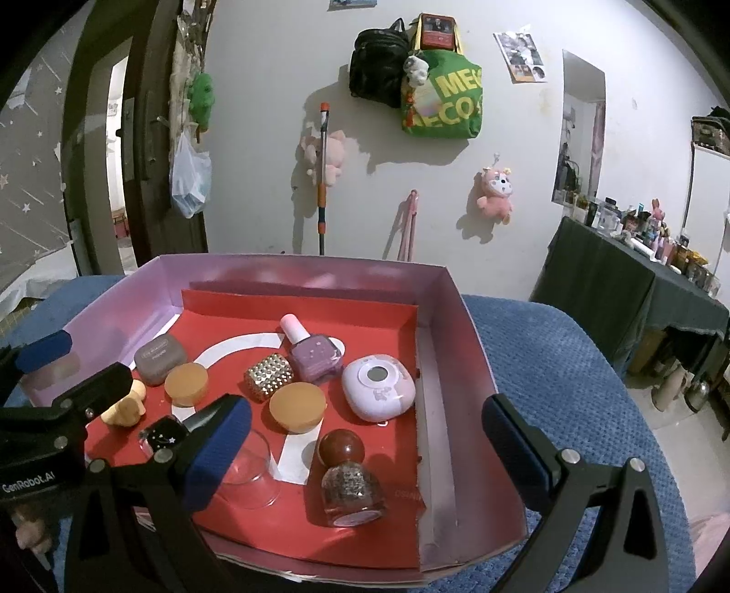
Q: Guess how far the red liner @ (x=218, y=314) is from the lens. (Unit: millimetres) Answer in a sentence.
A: Seen from the camera, the red liner @ (x=218, y=314) lies at a depth of 270 mm.
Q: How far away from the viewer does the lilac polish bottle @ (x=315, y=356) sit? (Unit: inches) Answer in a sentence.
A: The lilac polish bottle @ (x=315, y=356) lies at roughly 8.2 in from the camera.
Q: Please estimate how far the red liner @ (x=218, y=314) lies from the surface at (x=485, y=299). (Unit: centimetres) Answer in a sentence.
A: The 3D distance between the red liner @ (x=218, y=314) and the surface at (x=485, y=299) comes to 32.6 cm.
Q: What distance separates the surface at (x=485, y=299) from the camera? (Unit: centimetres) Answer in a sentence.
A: The range from the camera to the surface at (x=485, y=299) is 34.6 cm.
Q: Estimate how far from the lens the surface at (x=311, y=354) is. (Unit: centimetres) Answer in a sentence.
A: From where the picture was taken, the surface at (x=311, y=354) is about 20.9 cm away.
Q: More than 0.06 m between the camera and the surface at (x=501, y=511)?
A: Yes.
